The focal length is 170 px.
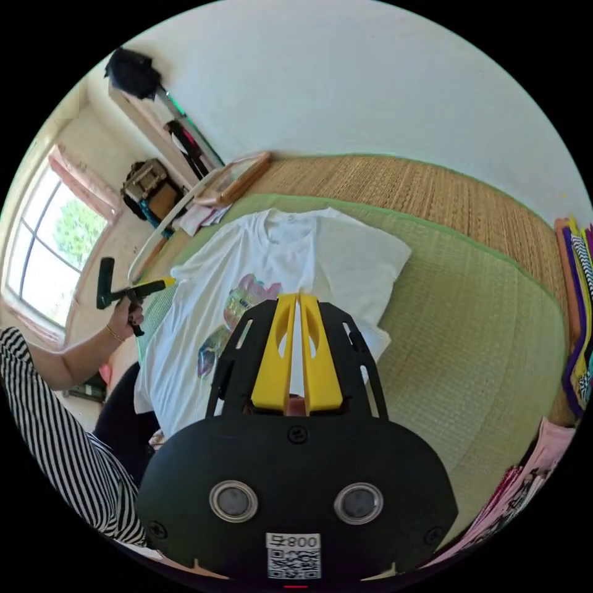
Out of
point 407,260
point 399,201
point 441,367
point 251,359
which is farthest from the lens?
point 399,201

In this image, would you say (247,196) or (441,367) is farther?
(247,196)

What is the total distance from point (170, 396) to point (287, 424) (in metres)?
0.469

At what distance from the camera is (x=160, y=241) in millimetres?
2111

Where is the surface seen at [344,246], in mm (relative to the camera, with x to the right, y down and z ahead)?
(88, -107, 316)

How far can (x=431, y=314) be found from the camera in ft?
0.702

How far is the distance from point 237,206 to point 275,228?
0.999 feet

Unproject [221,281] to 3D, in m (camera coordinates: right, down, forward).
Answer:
(-0.199, -0.053, 0.421)

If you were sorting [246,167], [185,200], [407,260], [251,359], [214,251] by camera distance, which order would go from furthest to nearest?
[185,200]
[246,167]
[214,251]
[407,260]
[251,359]

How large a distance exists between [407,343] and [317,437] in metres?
0.229

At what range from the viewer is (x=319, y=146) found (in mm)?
494

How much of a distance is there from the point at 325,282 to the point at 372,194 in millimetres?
262

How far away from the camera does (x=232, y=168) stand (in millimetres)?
723

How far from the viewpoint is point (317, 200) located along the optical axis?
408 mm

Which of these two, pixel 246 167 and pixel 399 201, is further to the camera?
pixel 246 167

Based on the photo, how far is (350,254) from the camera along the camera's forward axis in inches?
11.94

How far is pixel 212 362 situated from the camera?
326 millimetres

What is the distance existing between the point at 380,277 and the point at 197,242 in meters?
0.653

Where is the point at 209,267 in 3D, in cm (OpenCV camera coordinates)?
(-26.3, -10.1, 47.0)

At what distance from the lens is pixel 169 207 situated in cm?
167.6

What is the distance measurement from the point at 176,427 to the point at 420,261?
0.613m

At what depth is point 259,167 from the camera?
59.7 cm

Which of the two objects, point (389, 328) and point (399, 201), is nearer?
point (389, 328)
